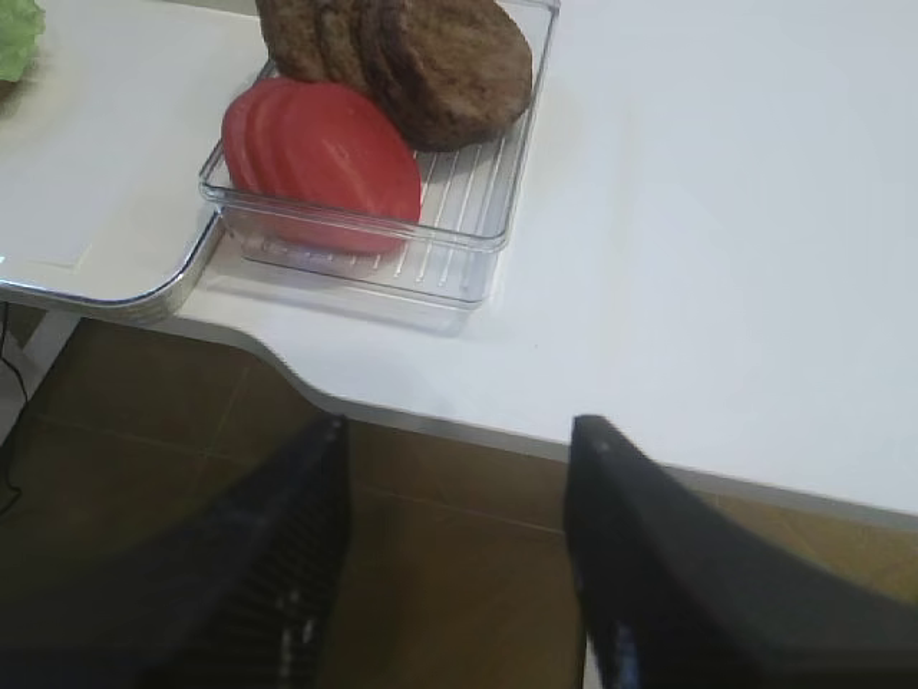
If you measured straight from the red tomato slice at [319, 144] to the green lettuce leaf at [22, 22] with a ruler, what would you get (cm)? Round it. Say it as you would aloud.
twenty-two centimetres
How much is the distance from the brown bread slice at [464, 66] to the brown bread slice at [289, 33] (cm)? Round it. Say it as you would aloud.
nine centimetres
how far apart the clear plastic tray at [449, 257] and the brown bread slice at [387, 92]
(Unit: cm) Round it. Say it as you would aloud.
nine centimetres
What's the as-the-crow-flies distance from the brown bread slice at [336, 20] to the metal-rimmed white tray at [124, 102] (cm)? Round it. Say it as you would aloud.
thirteen centimetres
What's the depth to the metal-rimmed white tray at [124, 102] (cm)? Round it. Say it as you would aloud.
thirty-nine centimetres
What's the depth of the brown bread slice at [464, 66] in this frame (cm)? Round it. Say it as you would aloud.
thirty-six centimetres
